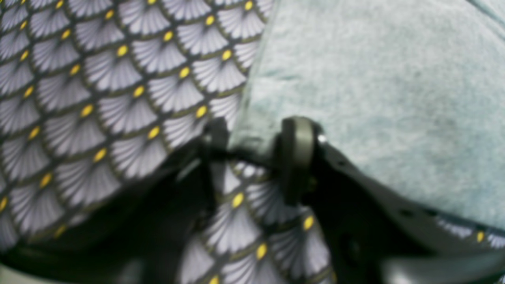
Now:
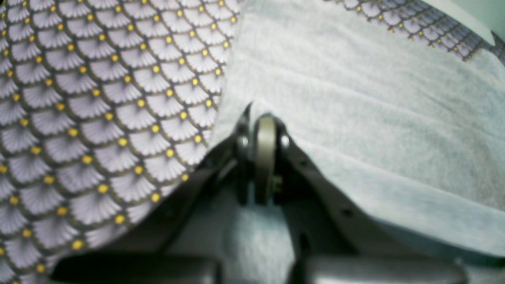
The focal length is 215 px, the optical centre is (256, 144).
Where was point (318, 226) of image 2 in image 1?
on the gripper
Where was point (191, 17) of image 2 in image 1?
out of view
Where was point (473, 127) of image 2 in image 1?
out of view
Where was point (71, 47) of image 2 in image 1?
out of view
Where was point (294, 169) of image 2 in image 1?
on the gripper
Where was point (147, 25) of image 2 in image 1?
out of view
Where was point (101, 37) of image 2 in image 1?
out of view
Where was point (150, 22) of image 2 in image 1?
out of view
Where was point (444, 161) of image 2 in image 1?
out of view
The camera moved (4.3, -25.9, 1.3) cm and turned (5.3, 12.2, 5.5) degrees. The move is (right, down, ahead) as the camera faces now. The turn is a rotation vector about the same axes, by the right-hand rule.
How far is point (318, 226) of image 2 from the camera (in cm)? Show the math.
Same point in image 1: it moves with the camera, so can't triangulate
Estimated depth ≈ 7.0 cm
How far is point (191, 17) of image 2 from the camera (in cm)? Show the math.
Same point in image 1: out of view, so can't triangulate
Estimated depth ≈ 24.9 cm
